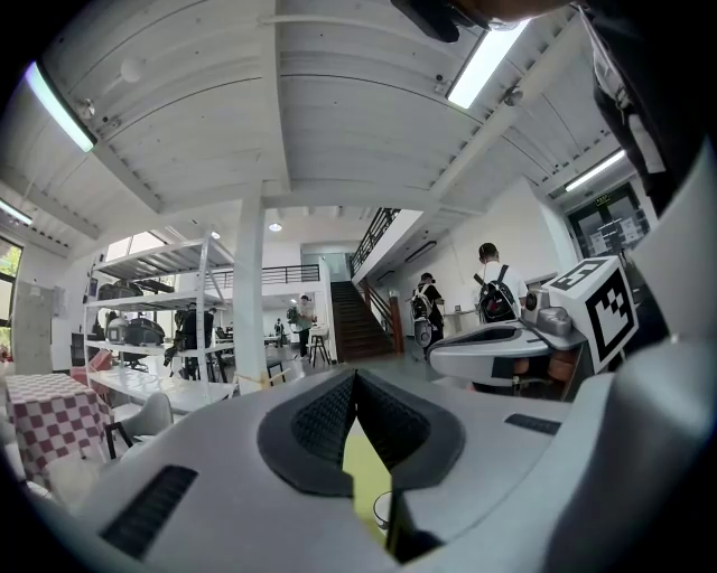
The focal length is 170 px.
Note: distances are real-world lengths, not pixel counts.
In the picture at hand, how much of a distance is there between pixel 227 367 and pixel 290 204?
2995 millimetres

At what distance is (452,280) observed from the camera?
11.605ft

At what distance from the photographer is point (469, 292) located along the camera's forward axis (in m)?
3.062

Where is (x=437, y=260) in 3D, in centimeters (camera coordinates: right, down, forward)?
(205.0, -66.2, 392.3)

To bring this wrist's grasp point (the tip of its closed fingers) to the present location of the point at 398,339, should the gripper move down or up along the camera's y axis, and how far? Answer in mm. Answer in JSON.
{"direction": "down", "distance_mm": 1152}

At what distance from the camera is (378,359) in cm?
321.0

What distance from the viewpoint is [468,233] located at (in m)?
2.913

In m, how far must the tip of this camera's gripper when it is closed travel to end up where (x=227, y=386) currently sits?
1.897

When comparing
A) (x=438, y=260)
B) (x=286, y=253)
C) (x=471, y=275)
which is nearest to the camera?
(x=471, y=275)

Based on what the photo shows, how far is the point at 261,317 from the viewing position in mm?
1587

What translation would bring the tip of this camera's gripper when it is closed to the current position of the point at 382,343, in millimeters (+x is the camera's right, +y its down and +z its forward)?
(652, 1297, 3780)

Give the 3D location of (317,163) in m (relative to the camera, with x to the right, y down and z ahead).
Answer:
(-0.419, -1.384, 1.630)

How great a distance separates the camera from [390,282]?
5.732 meters

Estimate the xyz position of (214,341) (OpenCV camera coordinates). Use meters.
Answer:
(-1.132, 0.447, 1.097)

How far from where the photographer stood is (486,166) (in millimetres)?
1674

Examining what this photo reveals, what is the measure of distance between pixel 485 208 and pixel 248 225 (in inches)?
144.38

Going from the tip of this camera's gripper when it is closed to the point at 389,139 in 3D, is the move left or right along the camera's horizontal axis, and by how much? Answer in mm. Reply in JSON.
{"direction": "right", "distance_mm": 348}

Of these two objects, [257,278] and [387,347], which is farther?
[387,347]

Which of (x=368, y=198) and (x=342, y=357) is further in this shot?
(x=342, y=357)

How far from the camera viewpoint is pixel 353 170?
5.887ft

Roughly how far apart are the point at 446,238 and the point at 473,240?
0.738 metres

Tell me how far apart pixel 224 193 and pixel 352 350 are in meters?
3.649

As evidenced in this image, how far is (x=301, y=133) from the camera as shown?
1.236 m

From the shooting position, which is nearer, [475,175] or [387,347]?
[475,175]

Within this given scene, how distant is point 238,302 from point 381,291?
4.044 meters

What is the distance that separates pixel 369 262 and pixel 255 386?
3929 millimetres

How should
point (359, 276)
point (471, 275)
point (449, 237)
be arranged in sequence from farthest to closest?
1. point (359, 276)
2. point (449, 237)
3. point (471, 275)
